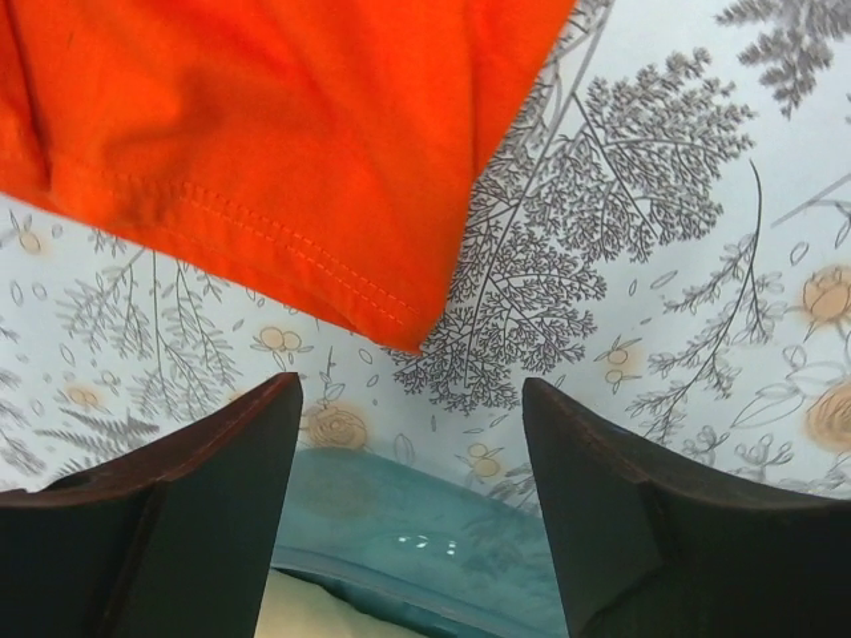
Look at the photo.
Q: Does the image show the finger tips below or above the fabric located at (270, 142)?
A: below
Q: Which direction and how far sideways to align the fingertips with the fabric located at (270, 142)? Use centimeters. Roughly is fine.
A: left: 4 centimeters
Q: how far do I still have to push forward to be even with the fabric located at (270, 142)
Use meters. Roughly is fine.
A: ~0.06 meters
